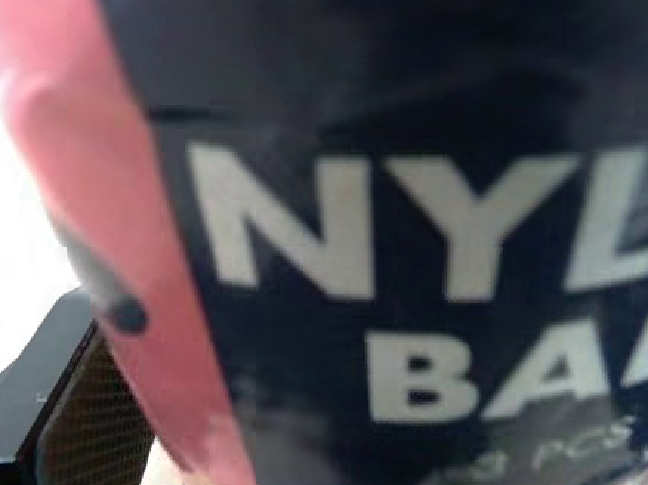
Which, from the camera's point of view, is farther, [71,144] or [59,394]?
[59,394]

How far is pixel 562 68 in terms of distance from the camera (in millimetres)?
32

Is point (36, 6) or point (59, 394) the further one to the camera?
point (59, 394)

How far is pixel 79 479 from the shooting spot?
0.06 m

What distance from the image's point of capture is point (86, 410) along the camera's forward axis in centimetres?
6.5

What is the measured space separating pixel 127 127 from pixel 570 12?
2.8 centimetres

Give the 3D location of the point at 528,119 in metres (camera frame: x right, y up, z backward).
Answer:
(0.012, 0.007, -0.034)

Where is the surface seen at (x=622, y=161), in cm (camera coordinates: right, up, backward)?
(1.9, 0.5, -3.6)

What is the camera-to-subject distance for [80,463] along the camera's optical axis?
0.06m

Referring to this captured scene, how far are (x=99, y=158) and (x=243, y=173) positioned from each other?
0.01 meters

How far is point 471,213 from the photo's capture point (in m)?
0.04

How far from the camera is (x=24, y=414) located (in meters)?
0.06

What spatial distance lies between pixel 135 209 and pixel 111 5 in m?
0.01

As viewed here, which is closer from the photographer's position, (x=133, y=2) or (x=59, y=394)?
(x=133, y=2)

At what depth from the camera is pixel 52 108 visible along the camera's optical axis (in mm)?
40

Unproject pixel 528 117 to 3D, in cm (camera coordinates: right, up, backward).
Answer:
(1.2, 0.7, -3.4)

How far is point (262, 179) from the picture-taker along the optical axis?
0.04m

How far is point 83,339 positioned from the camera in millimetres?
66
